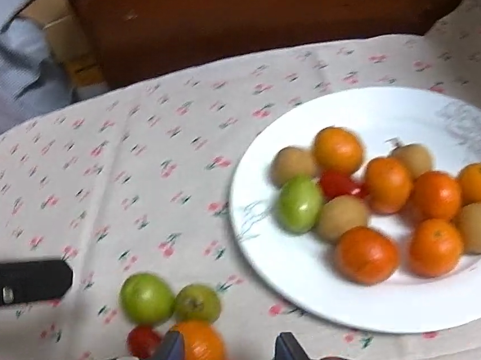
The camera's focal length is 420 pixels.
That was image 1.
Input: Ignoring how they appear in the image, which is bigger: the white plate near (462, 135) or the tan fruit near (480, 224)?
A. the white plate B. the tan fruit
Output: A. the white plate
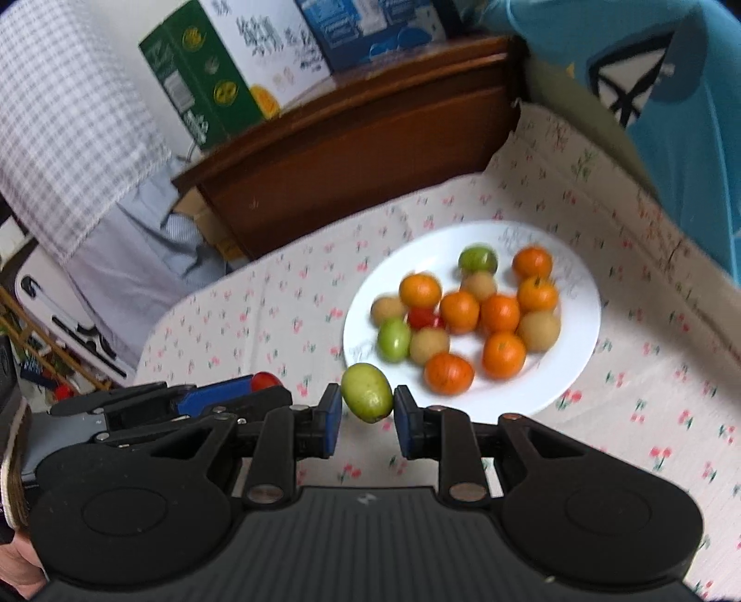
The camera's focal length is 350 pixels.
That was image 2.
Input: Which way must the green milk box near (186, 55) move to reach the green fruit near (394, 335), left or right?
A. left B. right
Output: B. right
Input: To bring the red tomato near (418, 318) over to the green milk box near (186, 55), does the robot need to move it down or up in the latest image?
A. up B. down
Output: A. up
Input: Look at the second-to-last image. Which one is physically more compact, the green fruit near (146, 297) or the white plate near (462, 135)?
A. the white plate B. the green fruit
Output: B. the green fruit
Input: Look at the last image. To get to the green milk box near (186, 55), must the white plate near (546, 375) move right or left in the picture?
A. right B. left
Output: B. left
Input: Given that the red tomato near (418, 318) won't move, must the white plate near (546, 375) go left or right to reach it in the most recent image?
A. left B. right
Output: A. left
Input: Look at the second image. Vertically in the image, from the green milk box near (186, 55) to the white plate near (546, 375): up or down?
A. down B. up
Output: A. down
